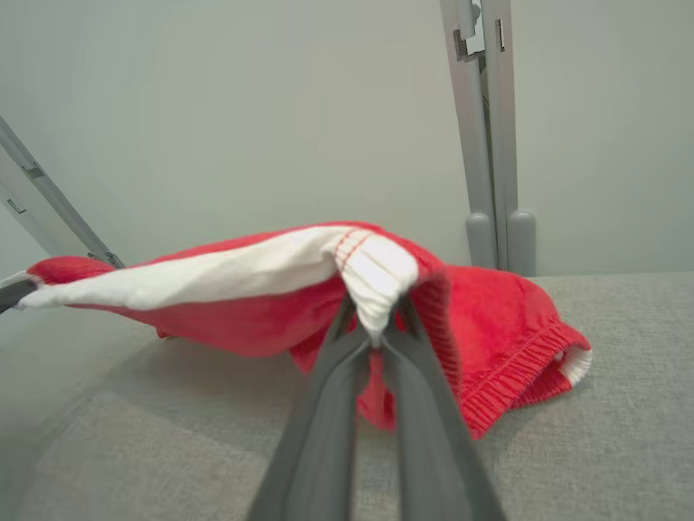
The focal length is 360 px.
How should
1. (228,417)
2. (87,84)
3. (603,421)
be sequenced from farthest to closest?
(87,84)
(228,417)
(603,421)

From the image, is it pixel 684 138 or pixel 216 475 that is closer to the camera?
pixel 216 475

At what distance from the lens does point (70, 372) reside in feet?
1.155

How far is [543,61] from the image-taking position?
401mm

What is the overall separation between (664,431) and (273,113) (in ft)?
1.864

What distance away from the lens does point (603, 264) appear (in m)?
0.519

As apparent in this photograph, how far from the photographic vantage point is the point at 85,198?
2.692 ft

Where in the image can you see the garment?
(501, 326)

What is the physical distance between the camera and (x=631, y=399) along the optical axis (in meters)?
0.179

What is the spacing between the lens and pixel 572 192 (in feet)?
1.557

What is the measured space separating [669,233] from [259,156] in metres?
0.624

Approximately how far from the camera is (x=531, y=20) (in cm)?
38.3

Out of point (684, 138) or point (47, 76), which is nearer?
point (684, 138)

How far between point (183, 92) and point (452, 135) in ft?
1.416

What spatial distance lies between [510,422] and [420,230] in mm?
435

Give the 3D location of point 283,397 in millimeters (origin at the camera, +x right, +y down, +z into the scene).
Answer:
(-43, 93, 244)

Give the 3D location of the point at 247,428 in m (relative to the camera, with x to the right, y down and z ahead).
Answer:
(-0.064, 0.109, 0.232)

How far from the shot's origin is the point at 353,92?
50.0cm
